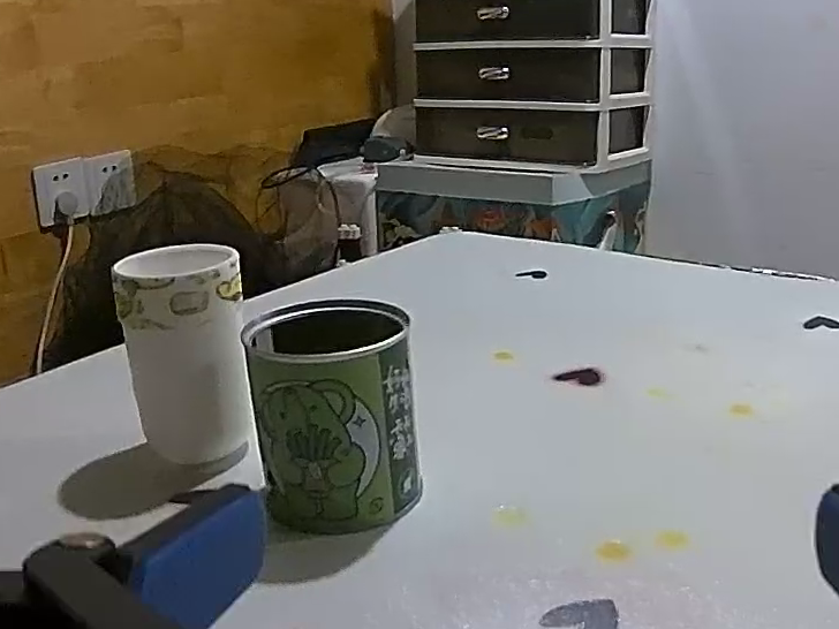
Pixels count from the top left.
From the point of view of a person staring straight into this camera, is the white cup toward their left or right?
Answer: right
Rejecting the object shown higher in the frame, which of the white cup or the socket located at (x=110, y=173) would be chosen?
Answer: the white cup
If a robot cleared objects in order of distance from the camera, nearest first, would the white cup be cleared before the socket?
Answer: yes
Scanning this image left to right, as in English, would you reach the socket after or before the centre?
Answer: before
